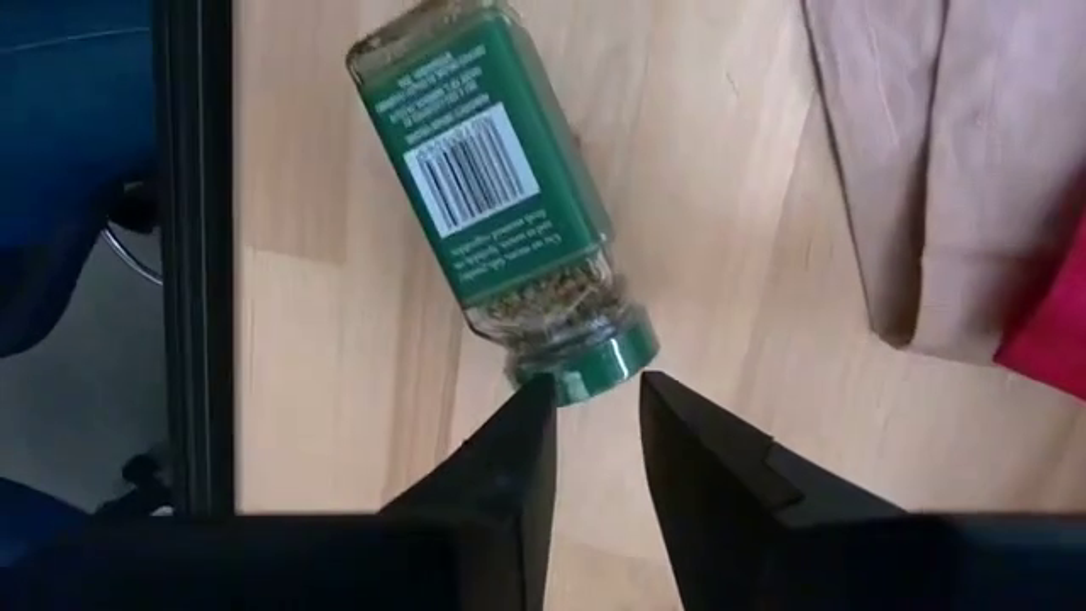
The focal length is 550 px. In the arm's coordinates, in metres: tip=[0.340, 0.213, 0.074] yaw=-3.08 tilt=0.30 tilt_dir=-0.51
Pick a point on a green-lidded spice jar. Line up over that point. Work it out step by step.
Green-lidded spice jar: pixel (501, 187)
Where the gripper would land: (616, 356)
Error right in the picture ≈ -0.028 m
Error up in the picture ≈ 0.042 m
Picture right, in the arm's axes = (cos(yaw), sin(yaw)) = (cos(-3.08), sin(-3.08)) = (-0.998, -0.062)
Picture up, in the arm's axes = (-sin(yaw), cos(yaw)) = (0.062, -0.998)
Move = error right · picture right + error up · picture up = -0.028 · (-0.998, -0.062) + 0.042 · (0.062, -0.998) = (0.031, -0.040) m
Target = tip + move = (0.340, 0.213) + (0.031, -0.040) = (0.371, 0.173) m
Distance to move = √(0.031² + (-0.040)²) = 0.051 m
Lined up to begin with (within 0.02 m)? 0.051 ≥ 0.02, so no
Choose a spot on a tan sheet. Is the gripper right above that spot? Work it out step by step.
Tan sheet: pixel (918, 170)
Where the gripper would land: (616, 356)
Error right in the picture ≈ 0.077 m
Error up in the picture ≈ 0.046 m
Picture right, in the arm's axes = (cos(yaw), sin(yaw)) = (cos(-3.08), sin(-3.08)) = (-0.998, -0.062)
Picture up, in the arm's axes = (-sin(yaw), cos(yaw)) = (0.062, -0.998)
Move = error right · picture right + error up · picture up = 0.077 · (-0.998, -0.062) + 0.046 · (0.062, -0.998) = (-0.074, -0.051) m
Target = tip + move = (0.340, 0.213) + (-0.074, -0.051) = (0.266, 0.162) m
Distance to move = √((-0.074)² + (-0.051)²) = 0.090 m
Lined up (within 0.02 m)? 0.090 ≥ 0.02, so no
